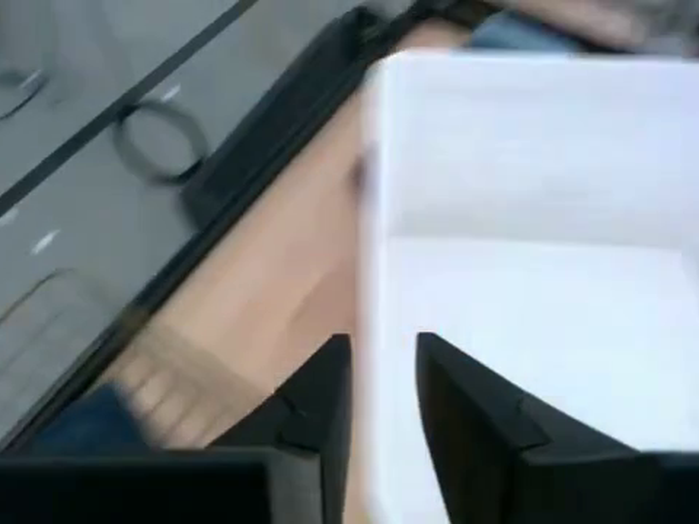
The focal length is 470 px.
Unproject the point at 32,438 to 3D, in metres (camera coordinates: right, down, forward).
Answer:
(-0.270, 0.151, 0.388)

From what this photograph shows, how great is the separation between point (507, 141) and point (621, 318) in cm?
21.9

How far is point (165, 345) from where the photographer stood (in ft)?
1.453

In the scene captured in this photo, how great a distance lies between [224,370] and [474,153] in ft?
0.975

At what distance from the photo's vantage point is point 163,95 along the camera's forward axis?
1.888 m

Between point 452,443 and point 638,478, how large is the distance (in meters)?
0.045

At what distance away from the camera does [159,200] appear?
64.10 inches

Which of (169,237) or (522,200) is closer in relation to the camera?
(522,200)

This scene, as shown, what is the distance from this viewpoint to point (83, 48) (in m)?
2.022

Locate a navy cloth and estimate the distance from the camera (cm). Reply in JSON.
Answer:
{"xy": [99, 422], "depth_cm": 39.0}

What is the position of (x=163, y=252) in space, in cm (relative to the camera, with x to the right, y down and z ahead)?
(-61.0, -3.1, 152.6)

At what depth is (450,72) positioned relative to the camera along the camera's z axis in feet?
1.117

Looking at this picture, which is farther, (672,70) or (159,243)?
(159,243)

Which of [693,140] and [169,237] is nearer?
[693,140]

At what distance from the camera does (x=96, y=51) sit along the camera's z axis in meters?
2.015

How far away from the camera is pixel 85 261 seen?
4.930ft

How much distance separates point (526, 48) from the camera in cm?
58.1

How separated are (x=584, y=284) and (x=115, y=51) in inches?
86.54
